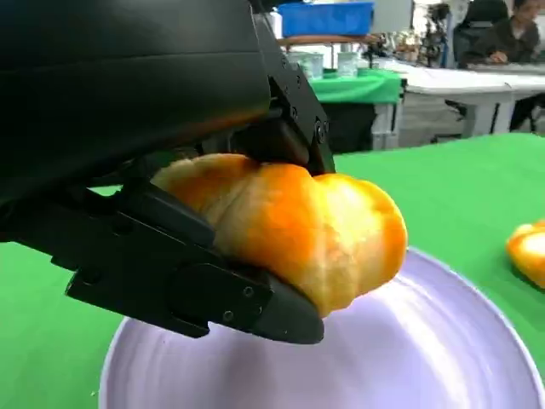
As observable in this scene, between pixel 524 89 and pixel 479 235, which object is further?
pixel 524 89

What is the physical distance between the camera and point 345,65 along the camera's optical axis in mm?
815

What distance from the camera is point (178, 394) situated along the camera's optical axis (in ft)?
0.515

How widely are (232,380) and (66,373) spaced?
93 mm

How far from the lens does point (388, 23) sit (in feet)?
3.545

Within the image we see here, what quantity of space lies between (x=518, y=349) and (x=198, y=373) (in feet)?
0.501

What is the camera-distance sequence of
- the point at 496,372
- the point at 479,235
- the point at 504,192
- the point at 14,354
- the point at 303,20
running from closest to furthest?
1. the point at 496,372
2. the point at 14,354
3. the point at 479,235
4. the point at 504,192
5. the point at 303,20

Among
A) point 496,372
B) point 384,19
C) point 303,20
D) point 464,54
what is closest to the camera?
point 496,372

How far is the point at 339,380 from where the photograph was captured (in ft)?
0.536

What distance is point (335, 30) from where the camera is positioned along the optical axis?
834mm

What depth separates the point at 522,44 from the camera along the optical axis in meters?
2.103

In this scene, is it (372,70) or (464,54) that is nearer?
(372,70)

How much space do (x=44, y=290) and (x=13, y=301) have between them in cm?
1.9

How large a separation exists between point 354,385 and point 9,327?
0.215 meters

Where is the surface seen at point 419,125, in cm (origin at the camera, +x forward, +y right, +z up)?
(306.2, 130.3, 73.7)

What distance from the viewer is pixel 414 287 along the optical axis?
0.211 meters

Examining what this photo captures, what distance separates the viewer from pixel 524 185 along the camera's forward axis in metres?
0.381

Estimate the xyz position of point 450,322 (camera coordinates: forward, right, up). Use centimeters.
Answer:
(18.5, 9.6, -6.5)

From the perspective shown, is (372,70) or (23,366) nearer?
(23,366)

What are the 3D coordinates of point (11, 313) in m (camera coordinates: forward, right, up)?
(0.224, -0.179, -0.073)

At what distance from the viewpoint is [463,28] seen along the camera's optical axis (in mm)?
2503

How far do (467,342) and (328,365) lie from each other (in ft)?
0.239

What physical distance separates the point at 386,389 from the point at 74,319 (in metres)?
0.195
